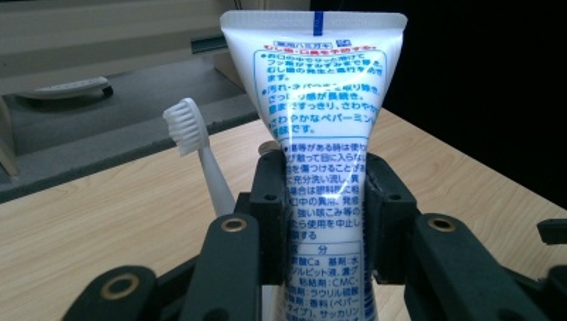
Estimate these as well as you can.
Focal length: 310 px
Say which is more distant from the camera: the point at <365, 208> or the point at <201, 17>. point at <201, 17>
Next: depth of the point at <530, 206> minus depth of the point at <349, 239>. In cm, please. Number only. 31.6
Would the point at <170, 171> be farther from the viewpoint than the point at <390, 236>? yes
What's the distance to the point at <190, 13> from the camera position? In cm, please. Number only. 125.0
